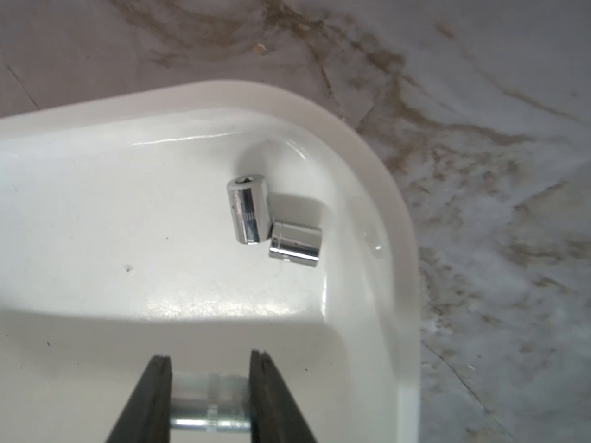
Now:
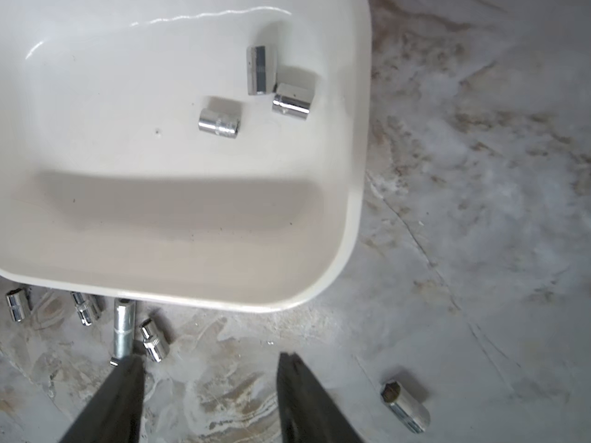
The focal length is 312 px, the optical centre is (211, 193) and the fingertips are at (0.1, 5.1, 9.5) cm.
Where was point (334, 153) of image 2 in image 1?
[359, 308]
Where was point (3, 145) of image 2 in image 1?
out of view
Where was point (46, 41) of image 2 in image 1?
out of view
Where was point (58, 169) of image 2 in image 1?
[20, 308]
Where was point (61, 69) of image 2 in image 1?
[2, 201]
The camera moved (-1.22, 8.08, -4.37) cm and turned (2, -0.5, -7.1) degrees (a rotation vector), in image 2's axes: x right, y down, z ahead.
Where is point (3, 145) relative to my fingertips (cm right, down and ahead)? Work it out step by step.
Same point in image 1: out of view, so can't triangulate
Depth by eye ~ 23.1 cm
Right of the camera ~ -15.4 cm
Down from the camera ~ -3.3 cm
Offset = (right, down, depth) - fingertips = (-15.4, -3.3, 23.1) - (0.1, 5.1, 9.5) = (-15.5, -8.4, 13.6) cm
Between the fingers? no
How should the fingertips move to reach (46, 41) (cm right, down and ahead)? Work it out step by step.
Same point in image 1: out of view, so can't triangulate
Depth by eye ~ 22.5 cm
Right of the camera ~ -12.0 cm
Down from the camera ~ -10.2 cm
Offset = (right, down, depth) - fingertips = (-12.0, -10.2, 22.5) - (0.1, 5.1, 9.5) = (-12.1, -15.3, 13.0) cm
Between the fingers? no
